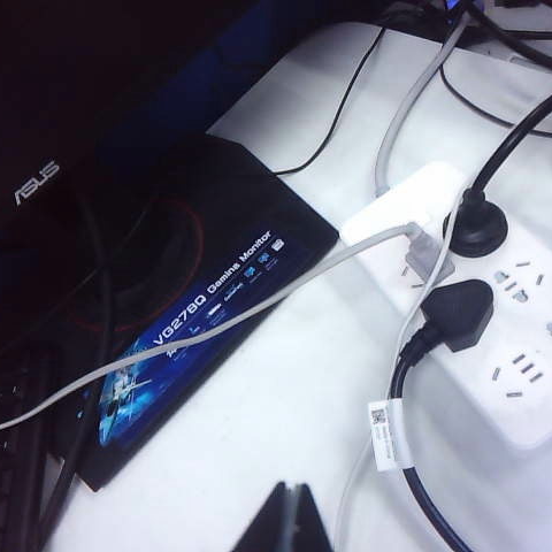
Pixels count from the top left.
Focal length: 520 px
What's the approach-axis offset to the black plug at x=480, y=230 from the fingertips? around 22.2cm
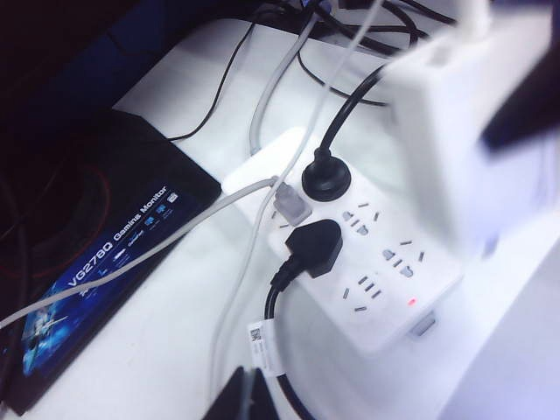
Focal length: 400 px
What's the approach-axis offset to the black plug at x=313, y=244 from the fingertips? around 16.0cm
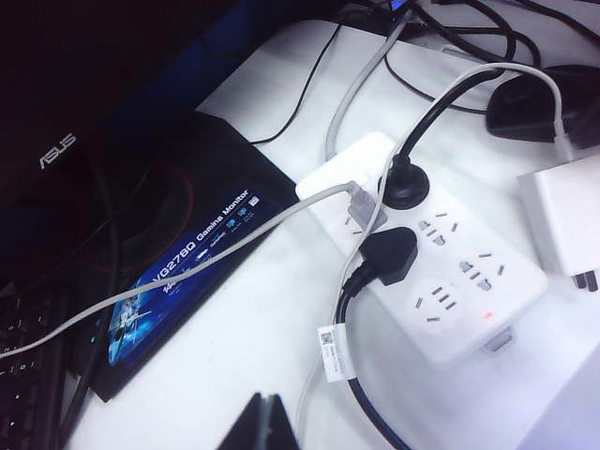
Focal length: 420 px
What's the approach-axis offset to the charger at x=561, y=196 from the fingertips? around 18.1cm
